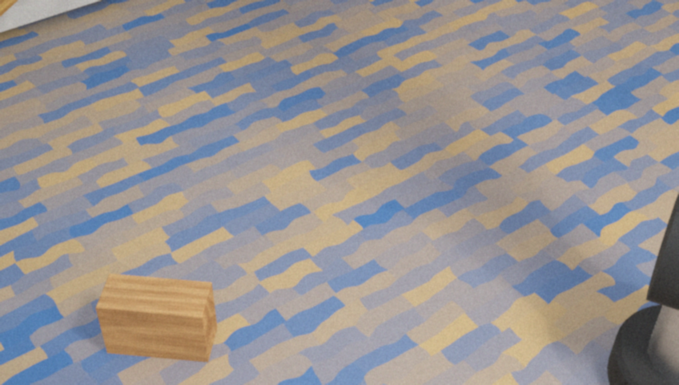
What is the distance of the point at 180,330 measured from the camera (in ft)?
2.239

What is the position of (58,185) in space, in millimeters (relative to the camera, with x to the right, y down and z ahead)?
(-270, -7, 861)

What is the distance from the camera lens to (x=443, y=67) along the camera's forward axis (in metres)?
1.016

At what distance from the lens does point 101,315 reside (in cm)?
68.1

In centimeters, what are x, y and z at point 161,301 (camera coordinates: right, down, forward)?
(-13.5, 8.3, 68.0)

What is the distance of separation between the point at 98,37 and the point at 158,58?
8.8cm

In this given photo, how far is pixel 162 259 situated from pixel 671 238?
42.8 cm

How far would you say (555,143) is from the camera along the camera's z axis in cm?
91.6

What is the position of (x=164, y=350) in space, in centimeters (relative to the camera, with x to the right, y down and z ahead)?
(-13.7, 12.3, 70.1)

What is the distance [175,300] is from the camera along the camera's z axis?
68.1cm

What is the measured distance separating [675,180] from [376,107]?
1.020 ft

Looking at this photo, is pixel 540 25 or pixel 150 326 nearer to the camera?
pixel 150 326

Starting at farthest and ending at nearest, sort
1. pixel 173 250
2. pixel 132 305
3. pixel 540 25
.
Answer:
pixel 540 25 > pixel 173 250 > pixel 132 305

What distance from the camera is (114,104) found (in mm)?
958

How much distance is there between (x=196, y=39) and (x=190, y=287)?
1.464ft

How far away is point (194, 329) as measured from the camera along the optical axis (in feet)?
2.231

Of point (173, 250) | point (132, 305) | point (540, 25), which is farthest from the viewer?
point (540, 25)

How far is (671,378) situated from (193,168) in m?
0.477

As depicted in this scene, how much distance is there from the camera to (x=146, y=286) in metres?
0.691

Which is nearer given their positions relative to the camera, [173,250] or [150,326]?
[150,326]

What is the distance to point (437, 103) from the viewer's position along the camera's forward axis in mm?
966

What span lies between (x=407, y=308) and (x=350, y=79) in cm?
33.5
